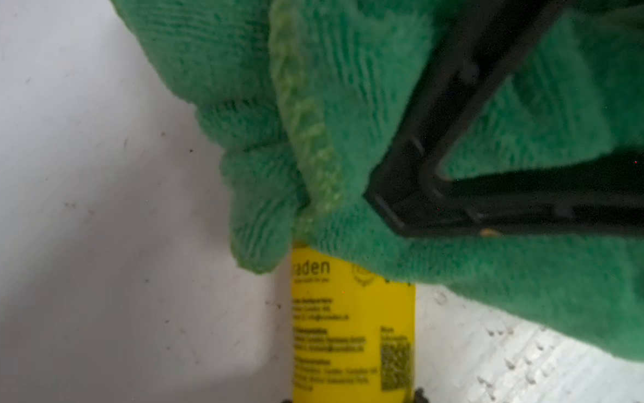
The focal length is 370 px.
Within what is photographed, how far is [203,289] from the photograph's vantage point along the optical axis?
0.112 metres

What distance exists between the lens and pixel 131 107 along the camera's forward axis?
0.399 feet

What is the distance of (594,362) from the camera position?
9.3cm

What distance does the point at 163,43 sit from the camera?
0.070 m

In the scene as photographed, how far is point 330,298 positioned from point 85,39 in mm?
115

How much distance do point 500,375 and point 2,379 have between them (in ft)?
0.481

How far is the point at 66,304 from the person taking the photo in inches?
4.59

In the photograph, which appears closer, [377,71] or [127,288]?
[377,71]

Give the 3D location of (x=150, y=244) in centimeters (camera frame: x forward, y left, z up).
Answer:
(11.5, 5.2, -1.2)

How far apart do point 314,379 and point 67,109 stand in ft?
0.366

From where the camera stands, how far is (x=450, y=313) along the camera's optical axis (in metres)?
0.101

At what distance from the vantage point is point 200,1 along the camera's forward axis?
67 millimetres

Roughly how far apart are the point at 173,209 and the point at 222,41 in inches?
2.45

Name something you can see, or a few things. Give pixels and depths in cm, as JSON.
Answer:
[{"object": "green cloth", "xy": [391, 56], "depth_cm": 5.3}]

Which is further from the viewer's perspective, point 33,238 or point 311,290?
point 33,238

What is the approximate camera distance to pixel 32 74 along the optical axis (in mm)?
128

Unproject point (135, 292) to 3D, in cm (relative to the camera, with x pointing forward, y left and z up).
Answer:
(11.4, 5.6, -2.6)

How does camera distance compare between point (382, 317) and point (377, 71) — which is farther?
point (382, 317)
